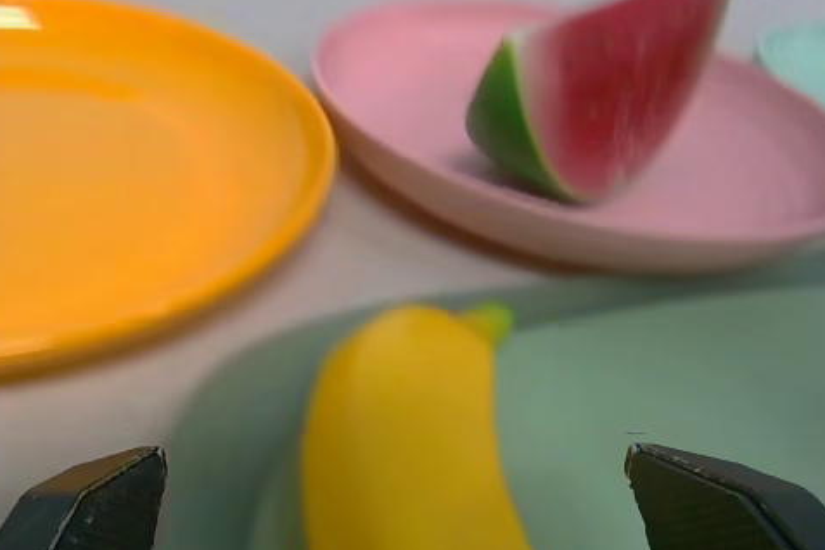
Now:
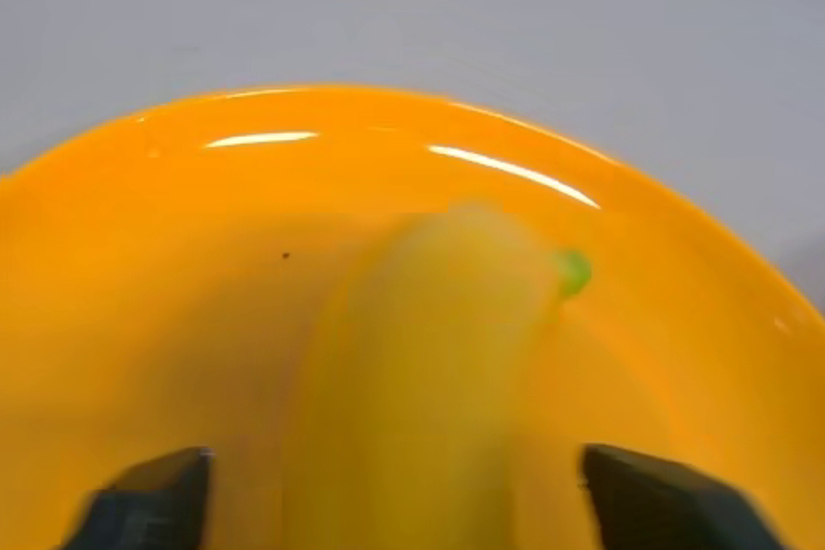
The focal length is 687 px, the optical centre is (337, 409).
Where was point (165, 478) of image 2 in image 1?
on the gripper
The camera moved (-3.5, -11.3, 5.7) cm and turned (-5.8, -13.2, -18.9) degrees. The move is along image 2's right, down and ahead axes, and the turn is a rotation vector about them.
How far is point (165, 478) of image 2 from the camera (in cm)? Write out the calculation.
In image 1: it moves with the camera, so can't triangulate
Depth by eye ≈ 8.6 cm
